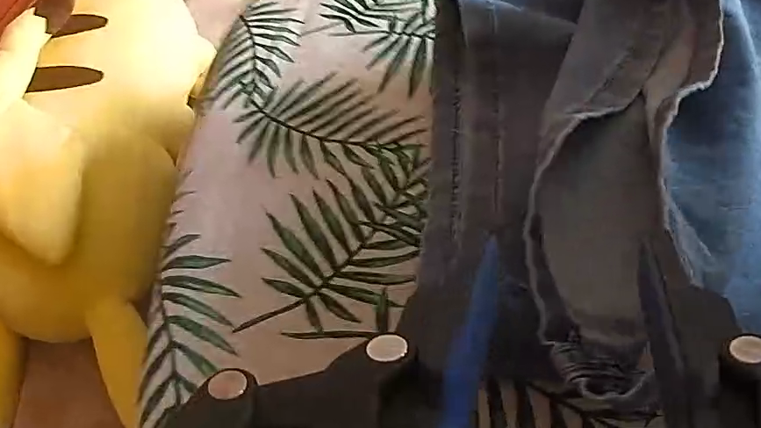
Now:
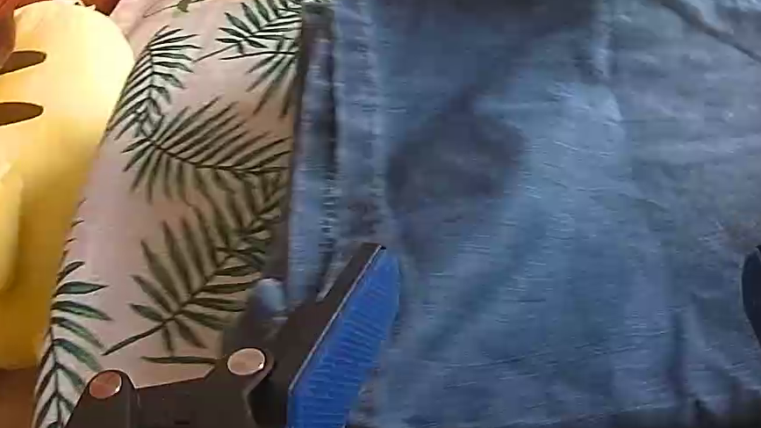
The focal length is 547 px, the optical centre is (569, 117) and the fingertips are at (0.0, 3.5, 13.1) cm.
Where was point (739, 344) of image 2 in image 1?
out of view
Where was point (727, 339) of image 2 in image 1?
out of view
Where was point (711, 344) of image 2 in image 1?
out of view
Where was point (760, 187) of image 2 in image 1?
out of view
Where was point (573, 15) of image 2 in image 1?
[702, 20]
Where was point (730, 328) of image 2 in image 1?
out of view
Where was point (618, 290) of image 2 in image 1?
out of view
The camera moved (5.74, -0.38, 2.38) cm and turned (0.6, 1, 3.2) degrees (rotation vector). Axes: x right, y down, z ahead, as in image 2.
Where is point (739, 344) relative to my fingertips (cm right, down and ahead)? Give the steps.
In image 1: out of view, so can't triangulate
Depth by eye ≈ 14.5 cm
Right of the camera ≈ 5.0 cm
Down from the camera ≈ 6.7 cm
Offset = (right, down, depth) - fingertips = (5.0, 6.7, 14.5) - (0.0, 3.5, 13.1) = (5.0, 3.2, 1.4) cm
If I closed now, would that point be between the fingertips? no
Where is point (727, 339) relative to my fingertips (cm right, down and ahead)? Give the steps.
In image 1: out of view, so can't triangulate
Depth by eye ≈ 14.8 cm
Right of the camera ≈ 4.7 cm
Down from the camera ≈ 6.6 cm
Offset = (right, down, depth) - fingertips = (4.7, 6.6, 14.8) - (0.0, 3.5, 13.1) = (4.7, 3.1, 1.7) cm
If I closed now, would that point be between the fingertips? no
